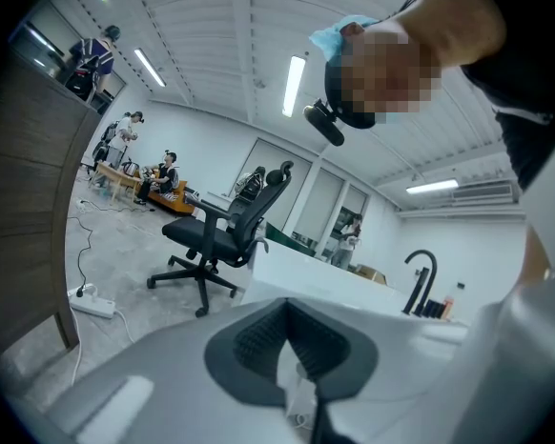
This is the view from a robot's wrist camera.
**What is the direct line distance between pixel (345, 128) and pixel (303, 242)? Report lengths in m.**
2.593

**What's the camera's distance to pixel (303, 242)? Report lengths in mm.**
3463

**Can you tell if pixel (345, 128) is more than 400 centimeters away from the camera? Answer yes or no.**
No

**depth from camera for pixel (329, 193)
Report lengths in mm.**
3500

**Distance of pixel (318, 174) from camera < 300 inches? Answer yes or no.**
Yes

